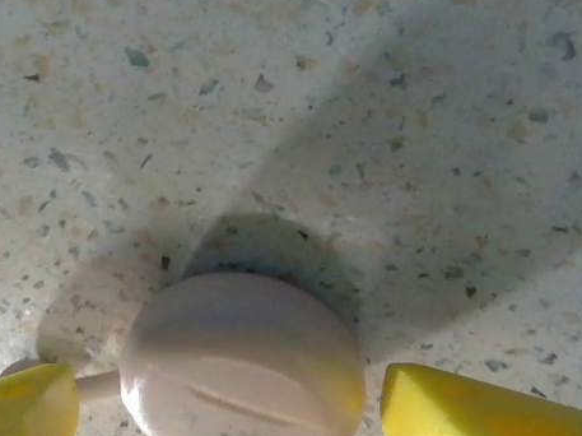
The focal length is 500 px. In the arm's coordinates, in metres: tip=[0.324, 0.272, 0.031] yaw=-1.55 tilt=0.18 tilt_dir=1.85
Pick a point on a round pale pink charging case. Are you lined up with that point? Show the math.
Round pale pink charging case: at (245, 389)
Where the gripper would land: (228, 388)
Gap right in the picture ≈ 0.004 m
Gap up in the picture ≈ 0.002 m
Picture right, in the arm's axes = (cos(yaw), sin(yaw)) = (cos(-1.55), sin(-1.55)) = (0.021, -1.000)
Picture up, in the arm's axes = (-sin(yaw), cos(yaw)) = (1.000, 0.021)
Move = gap right · picture right + gap up · picture up = 0.004 · (0.021, -1.000) + 0.002 · (1.000, 0.021) = (0.002, -0.004) m
Target = tip + move = (0.324, 0.272) + (0.002, -0.004) = (0.326, 0.268) m
Length of the move = √(0.002² + (-0.004)²) = 0.004 m
Lined up (within 0.02 m)? 0.004 < 0.02, so yes
